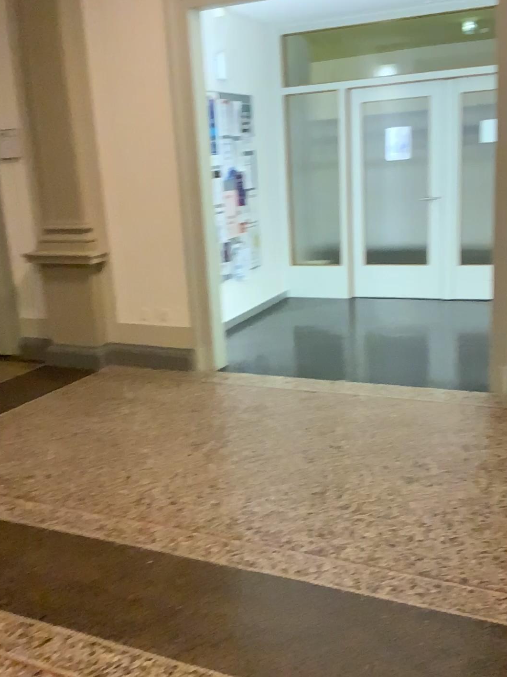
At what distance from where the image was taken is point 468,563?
2781 millimetres

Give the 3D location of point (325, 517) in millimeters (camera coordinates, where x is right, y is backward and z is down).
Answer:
(303, -3222, 756)

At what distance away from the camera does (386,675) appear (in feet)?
7.27

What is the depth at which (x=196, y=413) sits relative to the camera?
4.64 m

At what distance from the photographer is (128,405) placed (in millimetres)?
4827

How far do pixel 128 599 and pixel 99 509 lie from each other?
0.79 m

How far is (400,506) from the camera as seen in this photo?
10.7 ft

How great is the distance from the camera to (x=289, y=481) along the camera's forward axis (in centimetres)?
361

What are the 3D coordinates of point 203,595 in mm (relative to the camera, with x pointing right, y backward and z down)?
(-176, -2679, 907)

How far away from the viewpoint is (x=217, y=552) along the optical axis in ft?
9.76

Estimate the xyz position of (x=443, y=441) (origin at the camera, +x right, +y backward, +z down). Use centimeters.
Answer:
(99, -396, 54)

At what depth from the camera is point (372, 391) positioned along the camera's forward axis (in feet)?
15.9

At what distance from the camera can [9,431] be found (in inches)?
177
